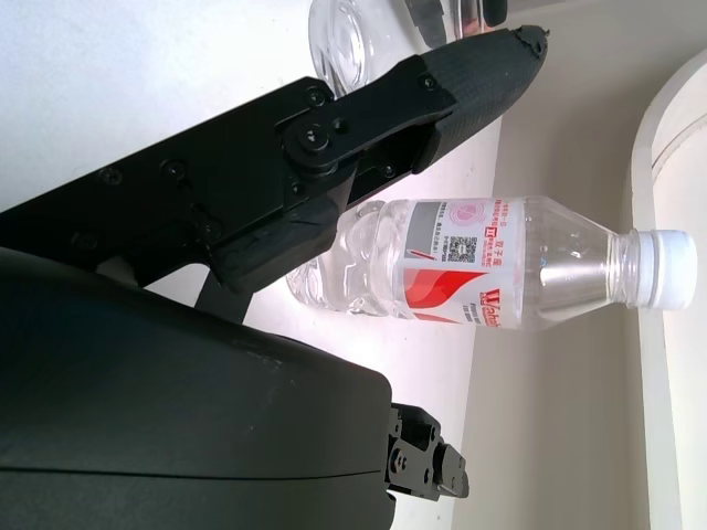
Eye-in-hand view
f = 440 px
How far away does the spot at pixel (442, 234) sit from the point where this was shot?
182 millimetres.
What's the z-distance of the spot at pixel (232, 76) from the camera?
174 millimetres.
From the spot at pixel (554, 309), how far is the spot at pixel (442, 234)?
53 millimetres.
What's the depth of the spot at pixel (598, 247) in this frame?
164 millimetres.
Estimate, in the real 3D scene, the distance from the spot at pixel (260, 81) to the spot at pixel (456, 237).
109 millimetres.
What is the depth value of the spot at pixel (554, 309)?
169 millimetres.
